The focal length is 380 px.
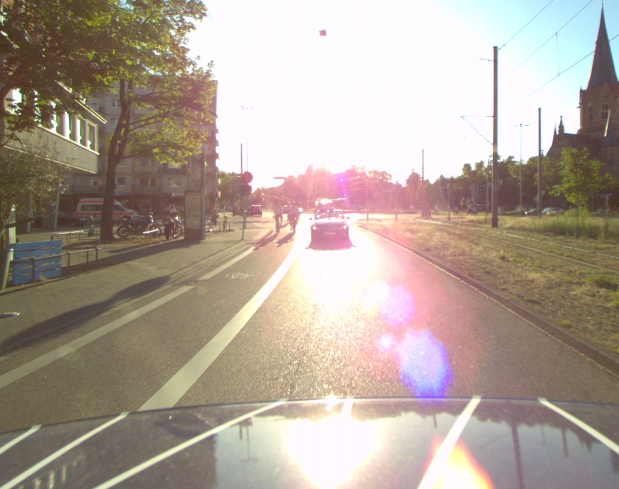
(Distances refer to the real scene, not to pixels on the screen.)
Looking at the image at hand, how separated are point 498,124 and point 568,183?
538cm

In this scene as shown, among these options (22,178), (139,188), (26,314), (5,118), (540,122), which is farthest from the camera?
(139,188)

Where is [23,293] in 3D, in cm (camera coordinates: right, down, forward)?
(-537, 89, 794)

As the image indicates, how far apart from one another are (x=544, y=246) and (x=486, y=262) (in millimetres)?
5112

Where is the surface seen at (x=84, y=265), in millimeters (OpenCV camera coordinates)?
(-5758, 497, 10573)

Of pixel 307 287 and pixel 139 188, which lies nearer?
pixel 307 287

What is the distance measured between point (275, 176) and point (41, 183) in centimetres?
5494

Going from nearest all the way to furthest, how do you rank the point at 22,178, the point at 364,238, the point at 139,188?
the point at 22,178
the point at 364,238
the point at 139,188

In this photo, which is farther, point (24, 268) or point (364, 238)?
point (364, 238)

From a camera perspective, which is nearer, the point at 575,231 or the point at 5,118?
the point at 5,118

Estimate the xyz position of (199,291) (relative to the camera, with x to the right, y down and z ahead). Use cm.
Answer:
(-226, 95, 837)

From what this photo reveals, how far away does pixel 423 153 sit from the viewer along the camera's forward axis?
3724cm

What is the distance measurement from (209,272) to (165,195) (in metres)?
54.7

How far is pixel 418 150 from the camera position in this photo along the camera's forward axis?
37.3 m

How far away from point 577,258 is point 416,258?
14.4 ft

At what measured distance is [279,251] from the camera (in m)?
14.6

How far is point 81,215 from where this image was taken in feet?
123

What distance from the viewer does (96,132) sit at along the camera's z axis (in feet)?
95.2

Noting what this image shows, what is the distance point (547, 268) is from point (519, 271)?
93 cm

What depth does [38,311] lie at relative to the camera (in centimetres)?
691

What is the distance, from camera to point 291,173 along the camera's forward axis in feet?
204

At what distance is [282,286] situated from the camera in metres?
8.33

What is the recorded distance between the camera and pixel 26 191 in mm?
7532
